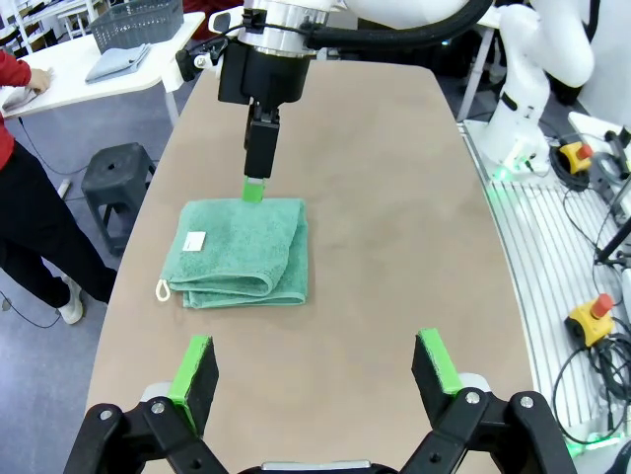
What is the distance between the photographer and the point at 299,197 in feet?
1.894

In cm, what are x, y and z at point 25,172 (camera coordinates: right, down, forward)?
(-75.2, -18.7, 70.1)

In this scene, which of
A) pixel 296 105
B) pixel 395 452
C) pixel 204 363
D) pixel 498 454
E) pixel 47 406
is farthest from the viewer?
pixel 47 406

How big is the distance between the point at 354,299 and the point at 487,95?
2572 mm

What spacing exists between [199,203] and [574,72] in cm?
74.1

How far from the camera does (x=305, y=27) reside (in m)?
0.295

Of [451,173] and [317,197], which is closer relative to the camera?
[317,197]

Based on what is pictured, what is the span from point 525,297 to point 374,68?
653 millimetres

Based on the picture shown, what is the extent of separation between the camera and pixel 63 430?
1.077 meters

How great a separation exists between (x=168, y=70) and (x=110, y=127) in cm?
231.2

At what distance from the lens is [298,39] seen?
30.2 centimetres

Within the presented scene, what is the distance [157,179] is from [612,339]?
0.956m

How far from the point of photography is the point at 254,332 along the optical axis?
1.463ft

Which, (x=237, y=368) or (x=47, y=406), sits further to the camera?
(x=47, y=406)

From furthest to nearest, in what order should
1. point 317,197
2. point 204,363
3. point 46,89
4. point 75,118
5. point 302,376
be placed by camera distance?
point 75,118, point 46,89, point 317,197, point 302,376, point 204,363

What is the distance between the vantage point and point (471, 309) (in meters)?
0.465

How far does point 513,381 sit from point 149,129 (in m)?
2.356

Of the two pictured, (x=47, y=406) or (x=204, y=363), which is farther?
(x=47, y=406)

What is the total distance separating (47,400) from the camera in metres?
1.137

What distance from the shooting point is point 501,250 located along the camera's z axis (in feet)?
1.714

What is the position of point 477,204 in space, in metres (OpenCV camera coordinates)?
(0.284, -0.068, 0.575)

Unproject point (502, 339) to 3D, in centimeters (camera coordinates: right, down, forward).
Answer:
(26.2, 13.2, 43.9)

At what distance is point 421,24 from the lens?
281mm
